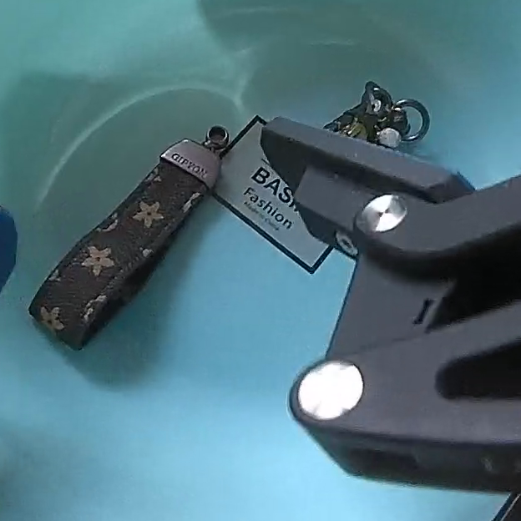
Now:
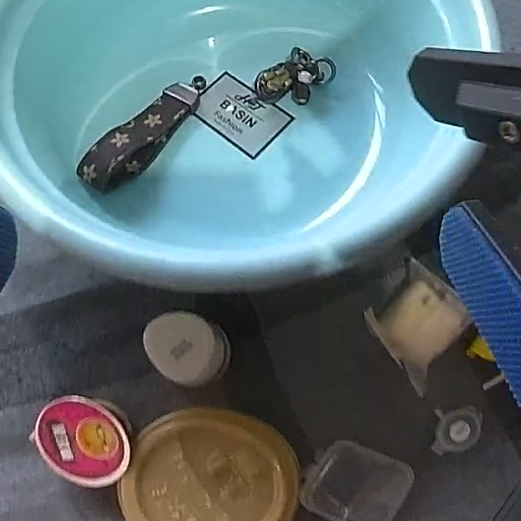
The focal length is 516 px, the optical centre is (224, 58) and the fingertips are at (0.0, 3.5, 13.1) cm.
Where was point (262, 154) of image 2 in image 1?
[324, 265]
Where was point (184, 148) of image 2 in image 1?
[199, 251]
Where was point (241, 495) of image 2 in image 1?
out of view
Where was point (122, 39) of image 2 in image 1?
[90, 60]
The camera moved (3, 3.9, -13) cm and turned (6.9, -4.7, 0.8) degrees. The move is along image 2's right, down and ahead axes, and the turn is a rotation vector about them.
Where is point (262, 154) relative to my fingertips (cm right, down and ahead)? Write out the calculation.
Same point in image 1: (324, 265)
Lens distortion: large, but it has little effect on this depth
Corrected for the turn = (324, 265) rotated by (-6.9, 4.7, -0.8) degrees = (380, 345)
Shift in y = 345 - 154 = 191 px
Pixels from centre = 345 - 58 = 287 px
Depth = (focal length * move down - pixels from centre * move ahead) / shift = (516 * 3.9 - 287 * (-13)) / 191 = (2012.4 - (-3731)) / 191 = 5743.4 / 191 = 30.1 cm
Right of the camera = (x - centre x) * depth / focal length = (262 - 224) * 30.1 / 516 = 2.2 cm
Down from the camera = (y - centre y) * depth / focal length = (154 - 58) * 30.1 / 516 = 5.6 cm
Offset = (right, down, depth) - fingertips = (2.2, 5.6, 30.1) - (0.0, 3.5, 13.1) = (2.2, 2.1, 17.0) cm
Would closing now pinch that exact spot? no
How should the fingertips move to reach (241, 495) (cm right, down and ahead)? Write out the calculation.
Same point in image 1: out of view, so can't triangulate
Depth ≈ 16.0 cm
Right of the camera ≈ 0.7 cm
Down from the camera ≈ 18.5 cm
Offset = (right, down, depth) - fingertips = (0.7, 18.5, 16.0) - (0.0, 3.5, 13.1) = (0.7, 15.0, 2.9) cm
Would closing now pinch that exact spot? no
